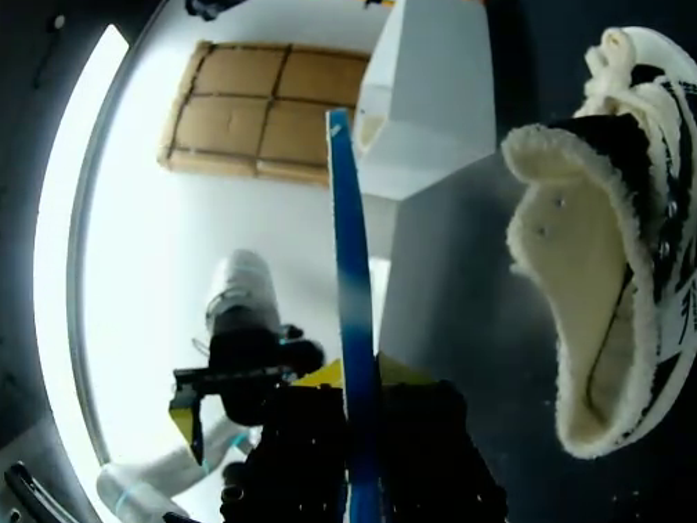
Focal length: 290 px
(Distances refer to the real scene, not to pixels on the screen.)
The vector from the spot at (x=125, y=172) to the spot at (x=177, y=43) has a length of 3.1 ft.
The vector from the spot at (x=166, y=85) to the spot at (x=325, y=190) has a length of 4.3 ft.
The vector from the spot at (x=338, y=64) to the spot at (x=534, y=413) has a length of 5.5 ft.
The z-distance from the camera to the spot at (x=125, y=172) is 4.5 ft.
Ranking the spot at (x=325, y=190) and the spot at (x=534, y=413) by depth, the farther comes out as the spot at (x=325, y=190).
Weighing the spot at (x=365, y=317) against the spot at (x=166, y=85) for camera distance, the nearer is the spot at (x=365, y=317).
